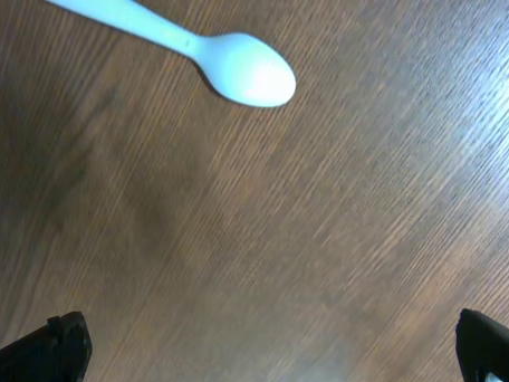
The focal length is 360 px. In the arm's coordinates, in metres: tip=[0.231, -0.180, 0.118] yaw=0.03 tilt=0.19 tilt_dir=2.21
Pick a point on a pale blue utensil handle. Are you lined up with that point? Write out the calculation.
Pale blue utensil handle: pixel (141, 17)
Going straight down, the gripper lands at: (288, 201)
Error right in the image ≈ -0.080 m
Error up in the image ≈ 0.100 m
Image right, in the arm's axes = (cos(yaw), sin(yaw)) = (cos(0.03), sin(0.03)) = (1.000, 0.030)
Image up, in the arm's axes = (-sin(yaw), cos(yaw)) = (-0.030, 1.000)
Move = error right * image right + error up * image up = -0.080 * (1.000, 0.030) + 0.100 * (-0.030, 1.000) = (-0.083, 0.098) m
Target = tip + move = (0.231, -0.180) + (-0.083, 0.098) = (0.148, -0.082) m
Length of the move = sqrt((-0.083)^2 + 0.098^2) = 0.128 m
Lined up (within 0.02 m)? 0.128 >= 0.02, so no
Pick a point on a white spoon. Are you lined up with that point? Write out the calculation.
White spoon: pixel (248, 72)
Going straight down, the gripper lands at: (288, 201)
Error right in the image ≈ -0.022 m
Error up in the image ≈ 0.073 m
Image right, in the arm's axes = (cos(yaw), sin(yaw)) = (cos(0.03), sin(0.03)) = (1.000, 0.030)
Image up, in the arm's axes = (-sin(yaw), cos(yaw)) = (-0.030, 1.000)
Move = error right * image right + error up * image up = -0.022 * (1.000, 0.030) + 0.073 * (-0.030, 1.000) = (-0.024, 0.072) m
Target = tip + move = (0.231, -0.180) + (-0.024, 0.072) = (0.207, -0.108) m
Length of the move = sqrt((-0.024)^2 + 0.072^2) = 0.076 m
Lined up (within 0.02 m)? 0.076 >= 0.02, so no
